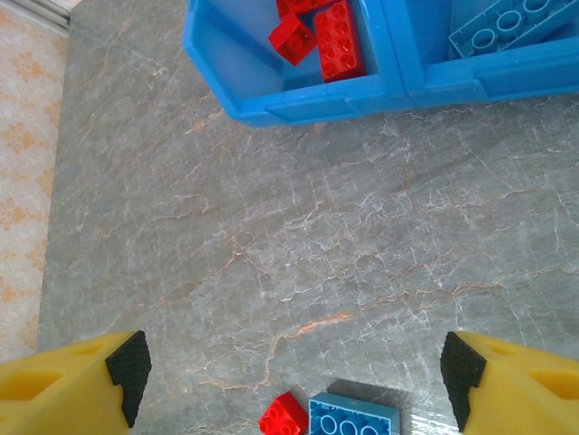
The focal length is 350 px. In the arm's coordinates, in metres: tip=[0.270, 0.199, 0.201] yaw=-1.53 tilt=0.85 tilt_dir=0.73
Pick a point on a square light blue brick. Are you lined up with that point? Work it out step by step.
Square light blue brick: at (335, 414)
Where the gripper would land if lowered vertically: (451, 301)
Offset right in the image ≈ -0.081 m
Offset up in the image ≈ -0.084 m
Image right, in the arm's axes = (cos(yaw), sin(yaw)) = (cos(-1.53), sin(-1.53)) = (0.041, -0.999)
Image up, in the arm's axes = (-sin(yaw), cos(yaw)) = (0.999, 0.041)
Move = offset right × image right + offset up × image up = -0.081 × (0.041, -0.999) + (-0.084) × (0.999, 0.041) = (-0.087, 0.077) m
Target = tip + move = (0.270, 0.199) + (-0.087, 0.077) = (0.183, 0.276) m
Length of the move = √((-0.087)² + 0.077²) = 0.116 m
Lined up (within 0.02 m)? 0.116 ≥ 0.02, so no
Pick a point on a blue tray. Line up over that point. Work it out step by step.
Blue tray: at (414, 68)
Where the gripper would land if lowered vertically: (451, 301)
Offset right in the image ≈ 0.005 m, after correcting for the viewing angle (in raw pixels, the point is left of the landing spot)
Offset up in the image ≈ 0.138 m
Image right, in the arm's axes = (cos(yaw), sin(yaw)) = (cos(-1.53), sin(-1.53)) = (0.041, -0.999)
Image up, in the arm's axes = (-sin(yaw), cos(yaw)) = (0.999, 0.041)
Move = offset right × image right + offset up × image up = 0.005 × (0.041, -0.999) + 0.138 × (0.999, 0.041) = (0.138, 0.001) m
Target = tip + move = (0.270, 0.199) + (0.138, 0.001) = (0.408, 0.200) m
Length of the move = √(0.138² + 0.001²) = 0.138 m
Lined up before the move (within 0.02 m)? 0.138 ≥ 0.02, so no
